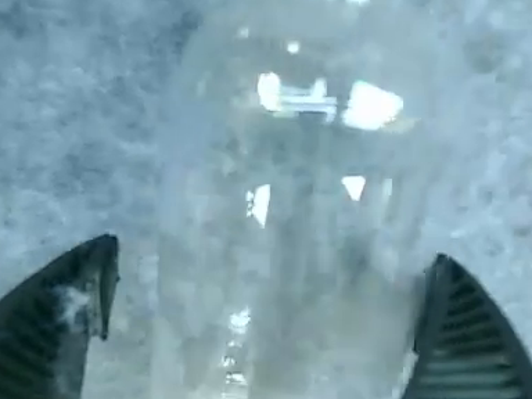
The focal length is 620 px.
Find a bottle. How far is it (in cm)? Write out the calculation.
Location: (299, 129)
Edge pixels: (168, 164), (428, 184)
Apparent size = √((428 - 168)² + (184 - 164)²) = 261 px
Real size ≈ 4.9 cm
Distance = focal length · real size / apparent size = 620 · 4.9 / 261 = 11.6 cm
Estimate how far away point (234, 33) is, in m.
0.106
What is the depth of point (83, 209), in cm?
12.2
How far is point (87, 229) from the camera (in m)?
0.123
